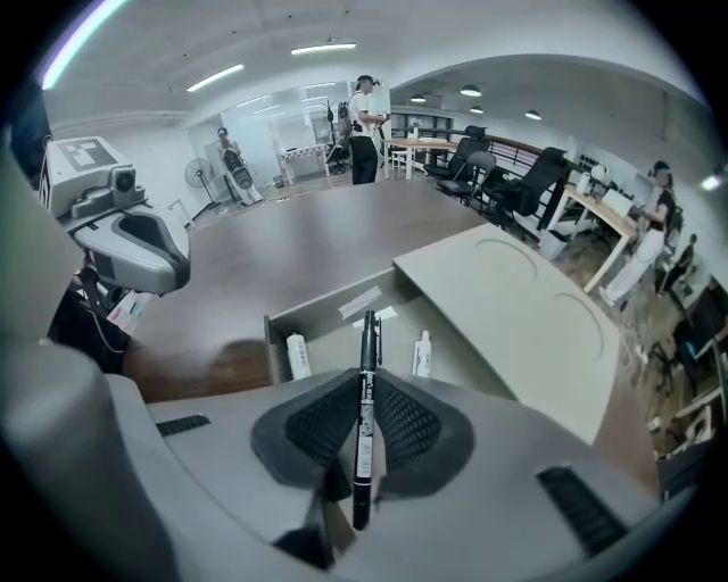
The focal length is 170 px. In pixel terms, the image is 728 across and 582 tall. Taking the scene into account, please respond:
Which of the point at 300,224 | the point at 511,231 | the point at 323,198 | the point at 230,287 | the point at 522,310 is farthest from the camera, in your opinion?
the point at 511,231

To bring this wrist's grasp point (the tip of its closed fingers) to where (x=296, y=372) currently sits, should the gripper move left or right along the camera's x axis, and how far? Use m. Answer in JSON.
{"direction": "left", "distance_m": 0.054}

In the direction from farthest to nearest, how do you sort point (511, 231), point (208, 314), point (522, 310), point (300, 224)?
point (511, 231) > point (300, 224) > point (208, 314) > point (522, 310)

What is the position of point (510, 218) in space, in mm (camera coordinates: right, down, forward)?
(1664, -801, 1560)

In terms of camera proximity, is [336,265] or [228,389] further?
[336,265]

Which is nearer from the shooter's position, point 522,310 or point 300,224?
point 522,310

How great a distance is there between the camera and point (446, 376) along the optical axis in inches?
5.00

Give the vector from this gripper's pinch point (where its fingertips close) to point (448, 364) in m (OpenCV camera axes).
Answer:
(0.079, 0.013, 0.027)

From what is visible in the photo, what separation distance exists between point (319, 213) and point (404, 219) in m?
0.204

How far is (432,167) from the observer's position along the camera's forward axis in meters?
1.894

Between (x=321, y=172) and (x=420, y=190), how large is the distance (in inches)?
178.16

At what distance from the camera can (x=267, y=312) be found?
0.653 feet

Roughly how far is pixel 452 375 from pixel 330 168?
4.794 m

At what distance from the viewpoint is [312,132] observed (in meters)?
3.251

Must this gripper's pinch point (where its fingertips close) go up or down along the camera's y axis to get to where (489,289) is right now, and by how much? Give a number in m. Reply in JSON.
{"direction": "up", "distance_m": 0.052}

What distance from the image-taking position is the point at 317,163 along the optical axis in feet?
11.961

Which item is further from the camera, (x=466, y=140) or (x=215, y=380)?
(x=466, y=140)

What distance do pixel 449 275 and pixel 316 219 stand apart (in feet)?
1.039

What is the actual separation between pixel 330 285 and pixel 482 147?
8.627 feet

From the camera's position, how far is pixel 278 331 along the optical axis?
6.16 inches

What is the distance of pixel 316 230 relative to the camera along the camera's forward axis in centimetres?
32.9

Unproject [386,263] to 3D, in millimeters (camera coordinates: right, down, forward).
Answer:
(29, -36, 242)

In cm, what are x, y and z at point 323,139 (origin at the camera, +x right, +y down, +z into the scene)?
(-106.5, -375.1, 345.8)

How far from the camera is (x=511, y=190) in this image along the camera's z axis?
1.186m

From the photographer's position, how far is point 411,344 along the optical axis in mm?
149

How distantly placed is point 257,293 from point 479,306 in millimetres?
266

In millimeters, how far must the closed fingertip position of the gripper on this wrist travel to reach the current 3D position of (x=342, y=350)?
49
